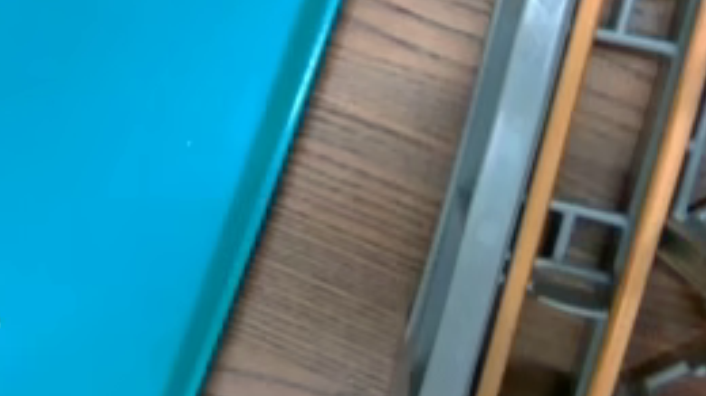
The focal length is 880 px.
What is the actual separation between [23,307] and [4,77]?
8.8cm

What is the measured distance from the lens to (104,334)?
1.048 ft

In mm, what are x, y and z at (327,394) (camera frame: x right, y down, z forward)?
(-10, 69, 313)

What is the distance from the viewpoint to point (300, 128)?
30.2 centimetres

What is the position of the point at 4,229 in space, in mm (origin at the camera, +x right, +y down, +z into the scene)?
(-132, 12, 320)

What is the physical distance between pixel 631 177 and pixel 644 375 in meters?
0.062

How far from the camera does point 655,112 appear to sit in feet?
0.922

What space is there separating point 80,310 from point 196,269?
0.049 metres

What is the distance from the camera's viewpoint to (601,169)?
0.936 feet

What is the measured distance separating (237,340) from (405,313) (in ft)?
0.199

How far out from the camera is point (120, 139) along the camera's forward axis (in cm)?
30.9

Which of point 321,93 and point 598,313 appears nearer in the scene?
point 598,313

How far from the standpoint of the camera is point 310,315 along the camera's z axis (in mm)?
310

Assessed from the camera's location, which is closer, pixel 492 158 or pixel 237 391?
pixel 492 158

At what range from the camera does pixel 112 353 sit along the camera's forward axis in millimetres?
320

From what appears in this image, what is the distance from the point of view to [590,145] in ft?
0.933

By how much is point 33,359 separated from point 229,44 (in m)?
0.141

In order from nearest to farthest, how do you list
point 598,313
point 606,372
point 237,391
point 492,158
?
point 492,158 → point 606,372 → point 598,313 → point 237,391

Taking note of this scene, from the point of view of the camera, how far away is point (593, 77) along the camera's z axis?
0.924 feet

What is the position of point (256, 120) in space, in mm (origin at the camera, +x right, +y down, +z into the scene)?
(-34, -27, 302)

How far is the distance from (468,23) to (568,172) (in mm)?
57

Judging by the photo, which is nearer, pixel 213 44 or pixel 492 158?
pixel 492 158

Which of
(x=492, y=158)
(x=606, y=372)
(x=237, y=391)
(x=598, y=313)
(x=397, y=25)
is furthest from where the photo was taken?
(x=237, y=391)
